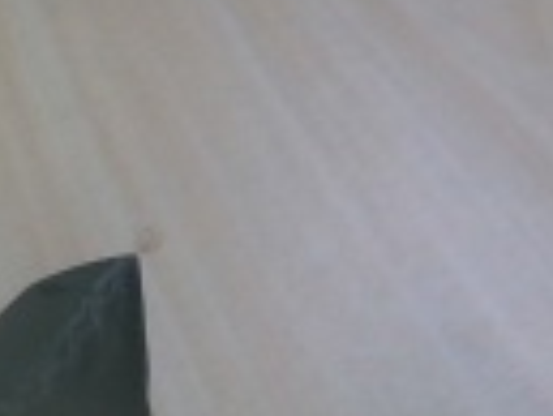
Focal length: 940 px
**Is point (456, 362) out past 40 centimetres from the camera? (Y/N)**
N.

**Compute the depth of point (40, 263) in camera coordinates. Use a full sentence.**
Point (40, 263) sits 18.8 centimetres from the camera.

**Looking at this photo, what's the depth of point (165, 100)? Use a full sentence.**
The estimated depth of point (165, 100) from the camera is 20.6 centimetres.

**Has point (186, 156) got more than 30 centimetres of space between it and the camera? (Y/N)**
N.

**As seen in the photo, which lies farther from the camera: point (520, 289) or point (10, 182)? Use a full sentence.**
Given point (520, 289) and point (10, 182), the farther one from the lens is point (10, 182).

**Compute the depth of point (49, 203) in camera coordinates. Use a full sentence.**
The depth at point (49, 203) is 19.7 centimetres.

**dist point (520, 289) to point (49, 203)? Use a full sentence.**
From point (520, 289) to point (49, 203) it is 9.7 centimetres.

